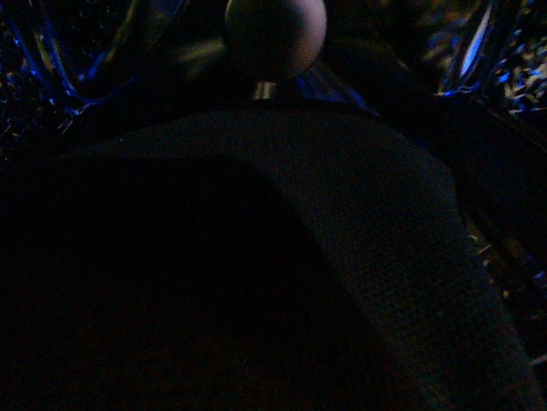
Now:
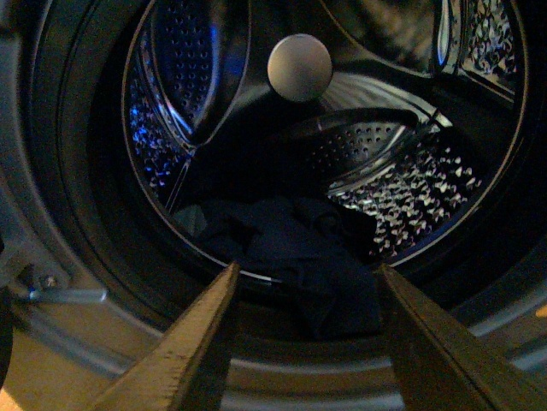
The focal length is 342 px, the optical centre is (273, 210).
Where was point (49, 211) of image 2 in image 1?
out of view
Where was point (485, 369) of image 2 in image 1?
on the gripper
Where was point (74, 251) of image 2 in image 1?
out of view
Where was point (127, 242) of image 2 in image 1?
out of view
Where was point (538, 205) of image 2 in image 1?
out of view
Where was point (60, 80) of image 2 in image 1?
out of view
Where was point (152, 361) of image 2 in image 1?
on the gripper
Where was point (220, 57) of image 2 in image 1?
out of view
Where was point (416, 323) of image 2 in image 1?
on the gripper
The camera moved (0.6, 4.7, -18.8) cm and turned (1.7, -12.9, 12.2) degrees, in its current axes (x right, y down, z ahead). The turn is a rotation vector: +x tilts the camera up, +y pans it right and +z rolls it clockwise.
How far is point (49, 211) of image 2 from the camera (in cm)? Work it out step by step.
In image 1: out of view, so can't triangulate
Depth ≈ 21.4 cm
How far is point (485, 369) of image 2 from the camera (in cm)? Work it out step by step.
In image 1: it moves with the camera, so can't triangulate
Depth ≈ 6.2 cm
